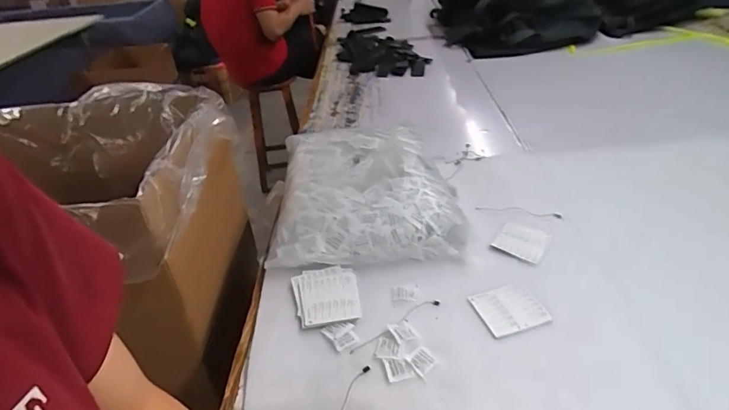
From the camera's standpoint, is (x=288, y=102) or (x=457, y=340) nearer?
(x=457, y=340)

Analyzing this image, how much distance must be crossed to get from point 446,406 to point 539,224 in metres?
0.47

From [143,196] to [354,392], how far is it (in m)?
0.47

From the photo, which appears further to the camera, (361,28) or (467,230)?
(361,28)

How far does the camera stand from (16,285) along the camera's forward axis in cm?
20.6

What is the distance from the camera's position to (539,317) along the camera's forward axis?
2.352 ft

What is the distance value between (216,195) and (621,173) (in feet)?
3.58

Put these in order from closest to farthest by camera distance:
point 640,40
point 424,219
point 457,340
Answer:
point 457,340
point 424,219
point 640,40

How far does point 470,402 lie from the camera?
61.7 cm

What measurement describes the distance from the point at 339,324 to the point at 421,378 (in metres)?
0.15

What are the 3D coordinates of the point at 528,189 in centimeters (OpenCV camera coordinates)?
(40.2, -3.9, 112.0)

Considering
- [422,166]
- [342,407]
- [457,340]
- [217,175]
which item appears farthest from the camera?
[217,175]

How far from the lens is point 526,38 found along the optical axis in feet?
7.18

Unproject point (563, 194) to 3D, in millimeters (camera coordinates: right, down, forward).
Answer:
(483, -27, 1108)

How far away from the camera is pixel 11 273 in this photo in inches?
8.04

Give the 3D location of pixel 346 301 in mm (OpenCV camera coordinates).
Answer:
(-30, 157, 745)

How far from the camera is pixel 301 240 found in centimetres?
82.3

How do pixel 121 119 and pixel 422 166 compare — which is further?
pixel 121 119

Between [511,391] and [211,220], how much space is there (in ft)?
3.39

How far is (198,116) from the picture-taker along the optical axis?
1007 millimetres

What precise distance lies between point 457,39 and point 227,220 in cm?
155.1

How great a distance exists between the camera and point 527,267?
2.694 ft

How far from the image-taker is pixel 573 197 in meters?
1.10
